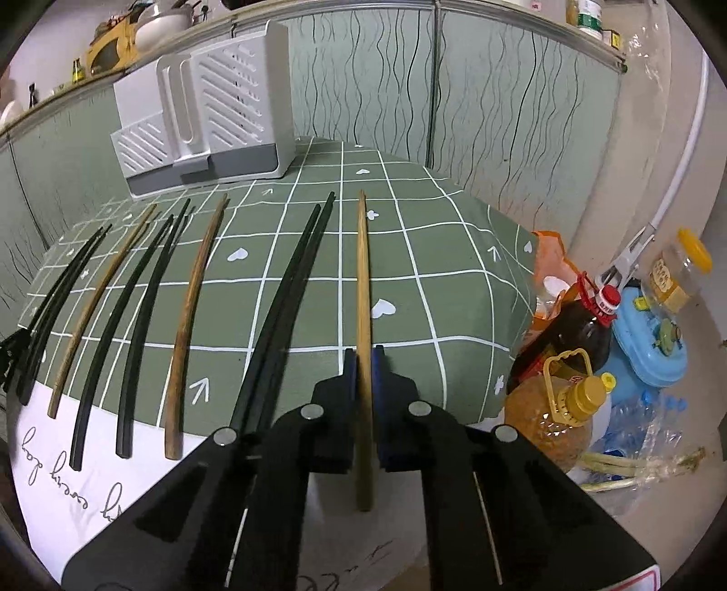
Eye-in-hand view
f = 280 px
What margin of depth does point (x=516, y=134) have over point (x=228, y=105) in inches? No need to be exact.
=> 9 in behind.
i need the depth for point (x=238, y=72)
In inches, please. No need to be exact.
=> It's about 8 in away.
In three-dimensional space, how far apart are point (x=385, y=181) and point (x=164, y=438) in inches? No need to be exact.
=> 11 in or so.
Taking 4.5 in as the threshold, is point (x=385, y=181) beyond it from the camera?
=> yes
